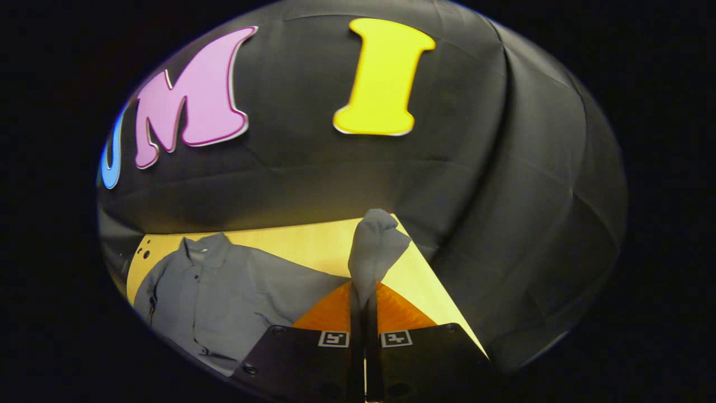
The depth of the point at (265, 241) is 44 cm.
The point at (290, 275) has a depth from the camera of 36 cm.
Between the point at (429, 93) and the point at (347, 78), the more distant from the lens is the point at (429, 93).
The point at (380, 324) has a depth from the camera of 8 cm.
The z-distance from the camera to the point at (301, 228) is 50 cm.
